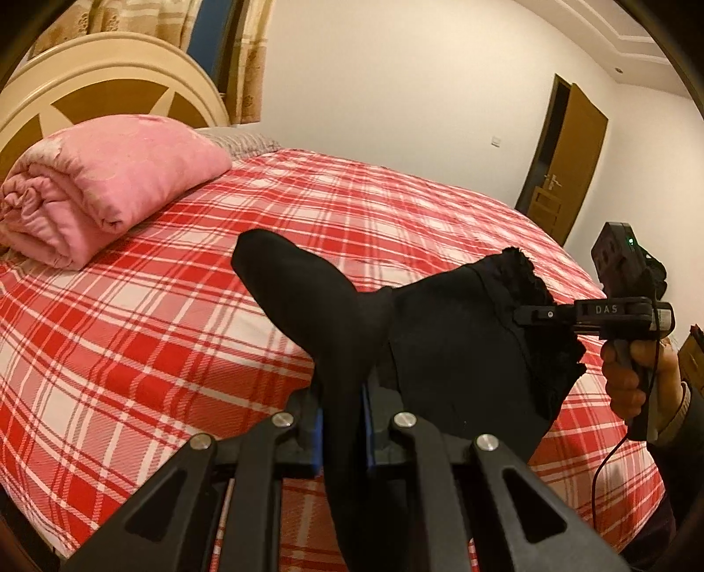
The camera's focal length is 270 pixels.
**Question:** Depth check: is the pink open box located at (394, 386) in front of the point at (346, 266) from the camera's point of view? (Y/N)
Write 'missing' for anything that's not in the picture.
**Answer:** missing

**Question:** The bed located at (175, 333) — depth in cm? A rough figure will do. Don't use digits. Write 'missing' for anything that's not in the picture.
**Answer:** twenty-three centimetres

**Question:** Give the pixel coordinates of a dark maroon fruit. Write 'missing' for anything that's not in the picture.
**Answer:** missing

